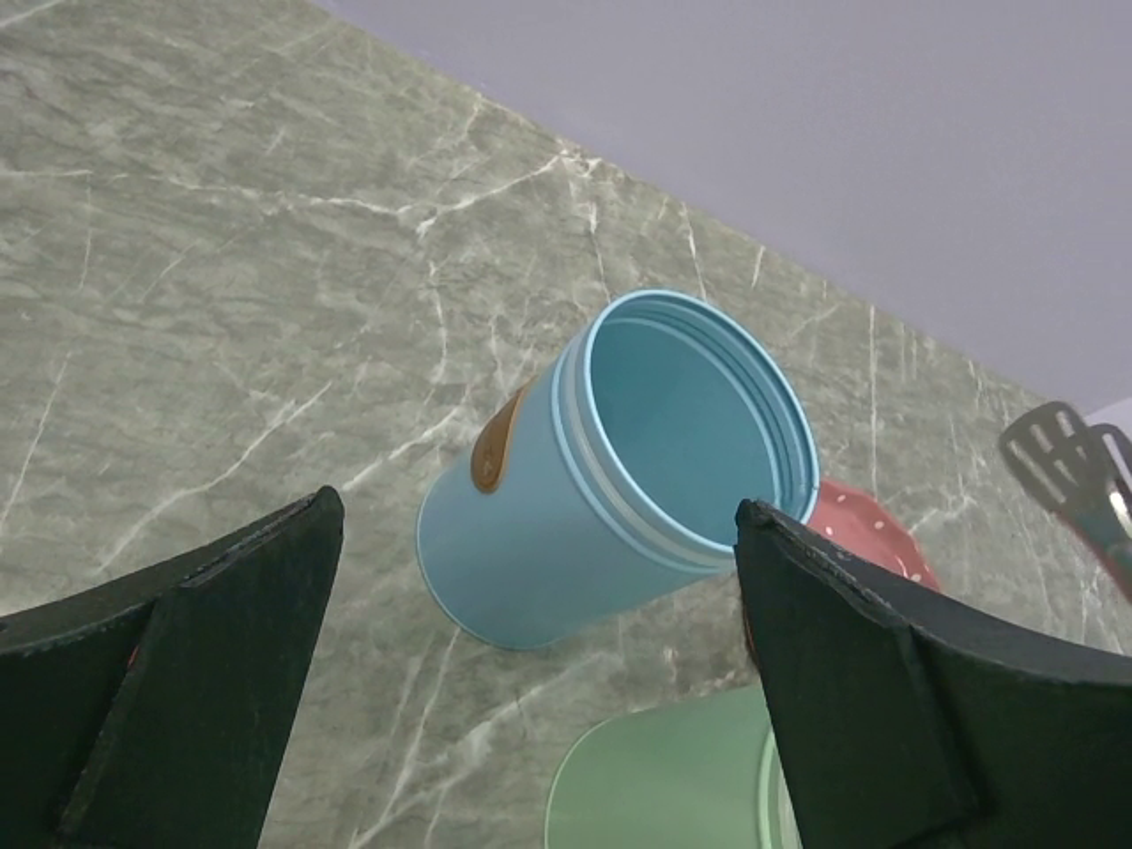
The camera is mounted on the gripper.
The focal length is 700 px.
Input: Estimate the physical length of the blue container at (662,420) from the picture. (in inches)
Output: 7.3 in.
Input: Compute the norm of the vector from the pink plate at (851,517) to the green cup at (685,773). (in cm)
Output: 31.2 cm.
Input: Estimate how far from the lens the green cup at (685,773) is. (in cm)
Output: 24.4 cm.
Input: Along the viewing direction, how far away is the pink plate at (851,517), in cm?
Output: 50.2 cm.
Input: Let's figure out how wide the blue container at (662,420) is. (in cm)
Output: 9.1 cm.
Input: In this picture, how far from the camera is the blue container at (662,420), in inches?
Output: 12.6 in.
